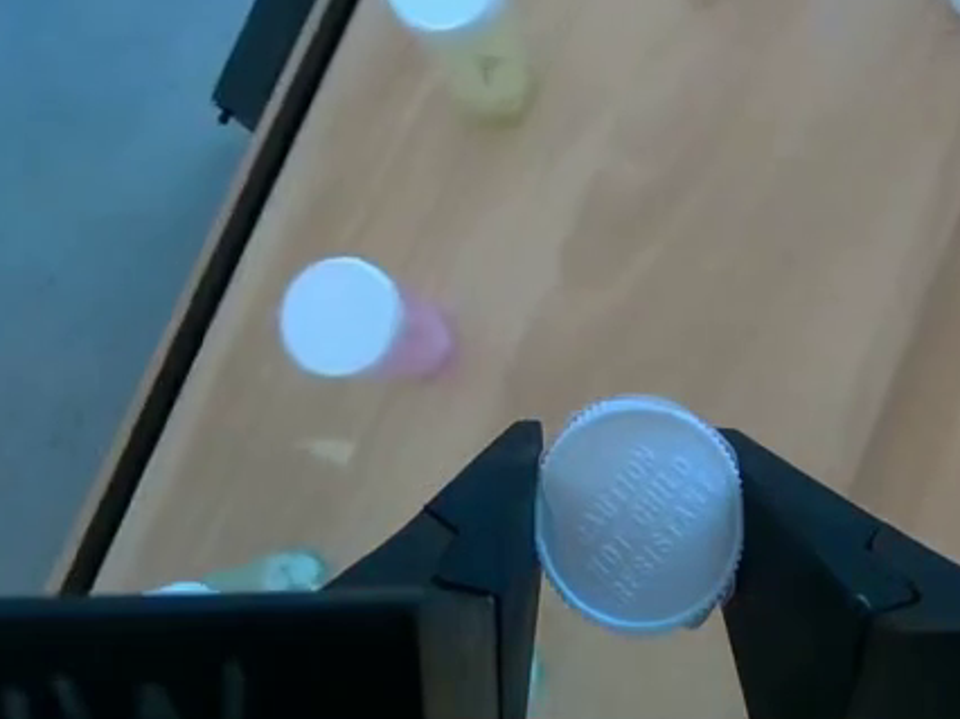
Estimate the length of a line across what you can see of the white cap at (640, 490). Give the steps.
Physical span ≈ 2.8 cm
Opposite edges: (640, 395), (640, 632)
Apparent span = 632 − 395 = 237 px
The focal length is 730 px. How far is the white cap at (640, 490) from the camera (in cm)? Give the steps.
Distance from the camera = focal length × physical span / apparent span = 730 × 2.8 / 237 = 8.6 cm
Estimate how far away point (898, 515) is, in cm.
24.7
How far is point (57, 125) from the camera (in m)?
1.213
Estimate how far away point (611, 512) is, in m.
0.087
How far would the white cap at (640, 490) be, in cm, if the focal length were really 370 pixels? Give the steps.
Distance from the camera = focal length × physical span / apparent span = 370 × 2.8 / 237 = 4.4 cm
